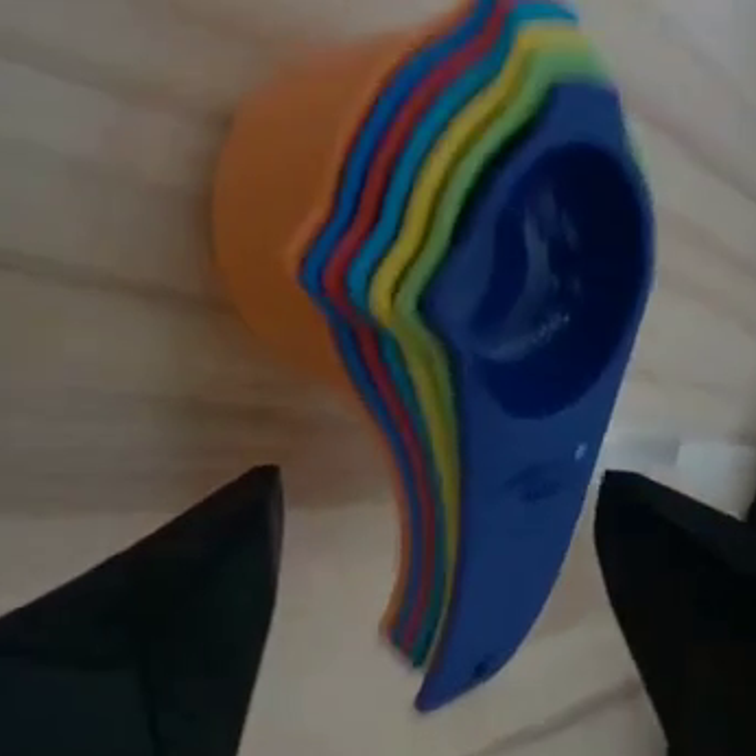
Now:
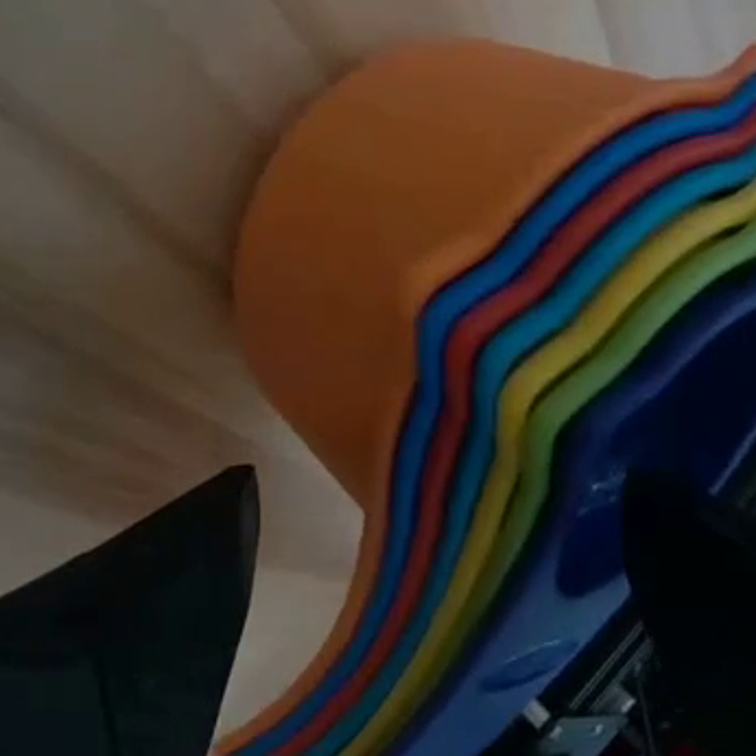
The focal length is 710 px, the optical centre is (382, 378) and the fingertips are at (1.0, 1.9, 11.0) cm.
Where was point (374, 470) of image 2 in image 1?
[349, 391]
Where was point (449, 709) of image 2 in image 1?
[474, 517]
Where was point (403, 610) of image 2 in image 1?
[418, 477]
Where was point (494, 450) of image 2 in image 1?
[395, 341]
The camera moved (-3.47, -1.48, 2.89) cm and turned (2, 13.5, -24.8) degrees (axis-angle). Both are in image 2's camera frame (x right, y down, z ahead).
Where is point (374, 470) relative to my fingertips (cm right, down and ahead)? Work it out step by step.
Same point in image 1: (349, 391)
Lens distortion: small
Without the rotation = (349, 391) rotated by (-2, -13.5, 24.8) degrees = (174, 364)
Shift in x = 174 - 374 = -200 px
Pixels from centre = 174 - 382 = -208 px
Depth = (focal length * move right - pixels from centre * move ahead) / shift = (710 * (-3.47) - (-208) * 2.89) / (-200) = (-2463.7 - (-601.12)) / (-200) = -1862.58 / (-200) = 9.3 cm
Right of the camera = (x - centre x) * depth / focal length = (374 - 382) * 9.3 / 710 = -0.1 cm
Down from the camera = (y - centre y) * depth / focal length = (470 - 378) * 9.3 / 710 = 1.2 cm
Offset = (right, down, depth) - fingertips = (-0.1, 1.2, 9.3) - (1.0, 1.9, 11.0) = (-1.1, -0.7, -1.7) cm
Between the fingers? maybe
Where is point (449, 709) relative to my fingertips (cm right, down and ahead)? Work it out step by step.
Same point in image 1: (474, 517)
Lens distortion: small
Without the rotation = (474, 517) rotated by (-2, -13.5, 24.8) degrees = (238, 534)
Shift in x = 238 - 449 = -211 px
Pixels from centre = 238 - 382 = -144 px
Depth = (focal length * move right - pixels from centre * move ahead) / shift = (710 * (-3.47) - (-144) * 2.89) / (-211) = (-2463.7 - (-416.16)) / (-211) = -2047.54 / (-211) = 9.7 cm
Right of the camera = (x - centre x) * depth / focal length = (449 - 382) * 9.7 / 710 = 0.9 cm
Down from the camera = (y - centre y) * depth / focal length = (709 - 378) * 9.7 / 710 = 4.5 cm
Offset = (right, down, depth) - fingertips = (0.9, 4.5, 9.7) - (1.0, 1.9, 11.0) = (-0.1, 2.6, -1.3) cm
Between the fingers? no
